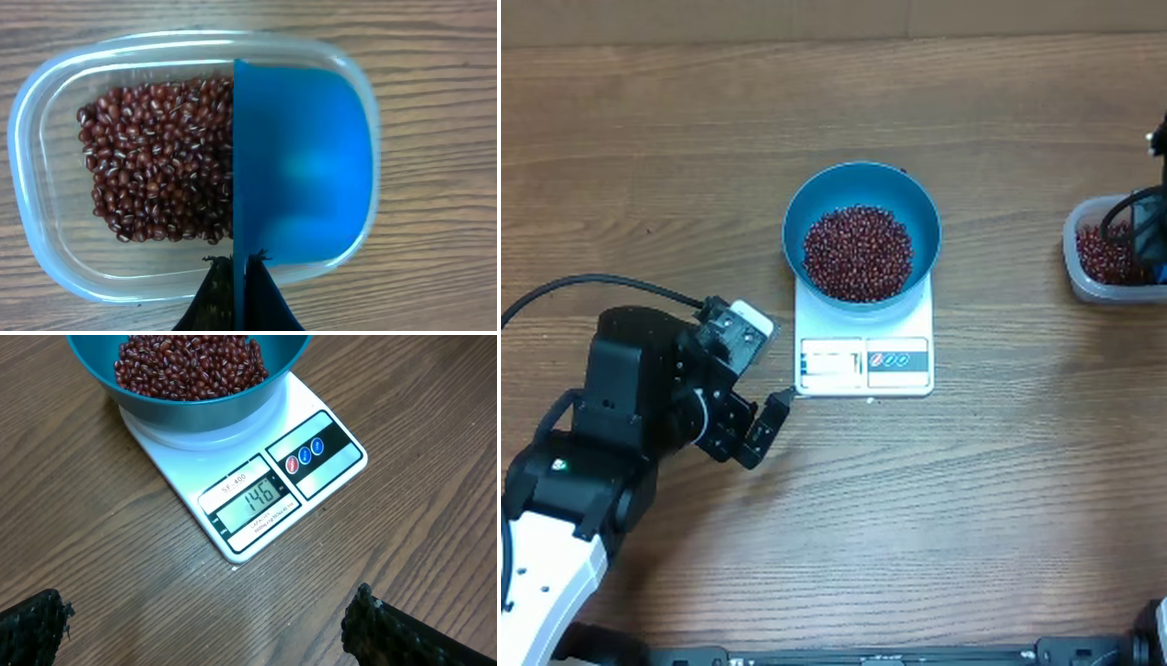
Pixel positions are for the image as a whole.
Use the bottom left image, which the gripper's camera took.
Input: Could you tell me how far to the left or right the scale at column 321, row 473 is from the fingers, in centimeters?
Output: 9.1 right
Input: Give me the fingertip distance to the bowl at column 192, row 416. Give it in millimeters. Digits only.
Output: 126
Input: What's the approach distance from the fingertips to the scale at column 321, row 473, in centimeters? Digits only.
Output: 16.2
